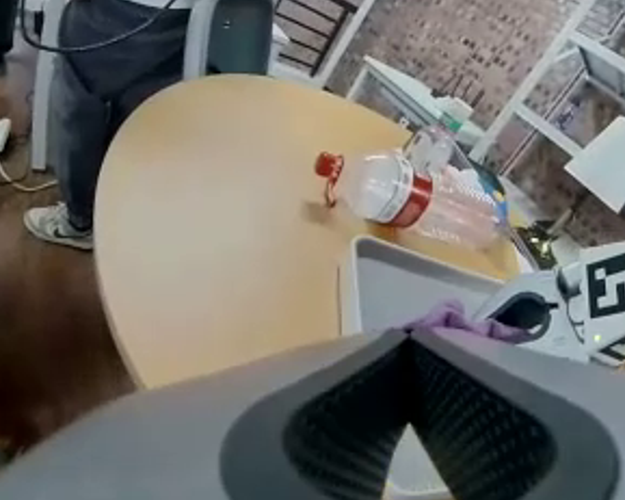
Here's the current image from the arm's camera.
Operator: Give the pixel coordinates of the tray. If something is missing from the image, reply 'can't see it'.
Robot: (390, 269)
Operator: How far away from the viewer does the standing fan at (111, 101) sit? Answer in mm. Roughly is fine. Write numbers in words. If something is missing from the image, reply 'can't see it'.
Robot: can't see it
